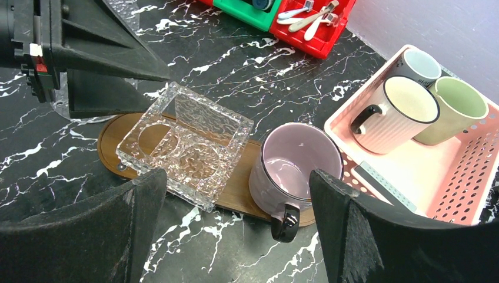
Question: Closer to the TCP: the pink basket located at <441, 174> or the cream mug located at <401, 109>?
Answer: The cream mug

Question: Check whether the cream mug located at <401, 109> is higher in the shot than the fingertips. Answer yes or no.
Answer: Yes

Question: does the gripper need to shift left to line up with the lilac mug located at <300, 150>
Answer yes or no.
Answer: No

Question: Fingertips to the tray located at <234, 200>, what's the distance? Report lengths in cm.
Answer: 17.3 cm

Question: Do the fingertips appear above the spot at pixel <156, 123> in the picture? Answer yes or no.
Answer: No

